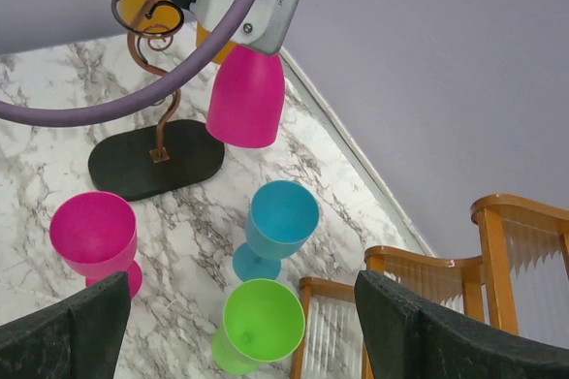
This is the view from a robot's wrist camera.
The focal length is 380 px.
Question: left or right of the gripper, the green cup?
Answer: right

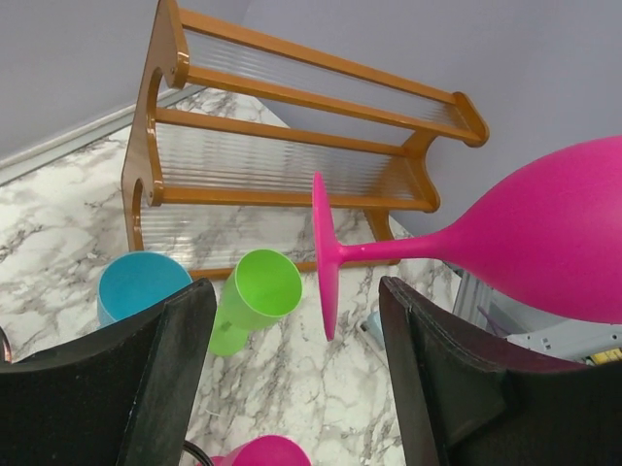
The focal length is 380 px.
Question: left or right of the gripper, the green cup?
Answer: left

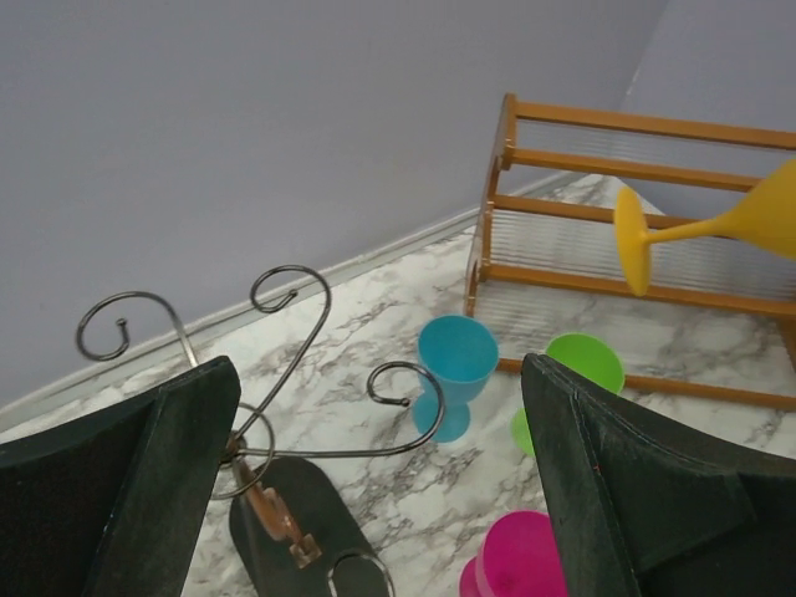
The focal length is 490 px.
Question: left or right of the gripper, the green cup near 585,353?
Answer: right

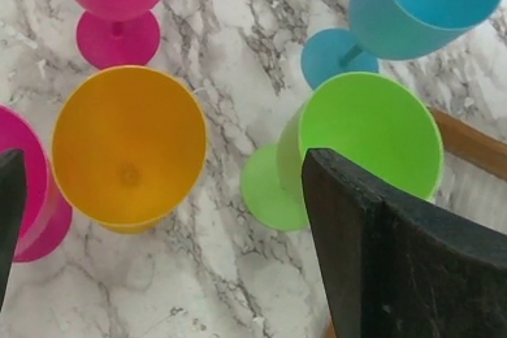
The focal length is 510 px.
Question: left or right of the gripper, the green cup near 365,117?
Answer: right

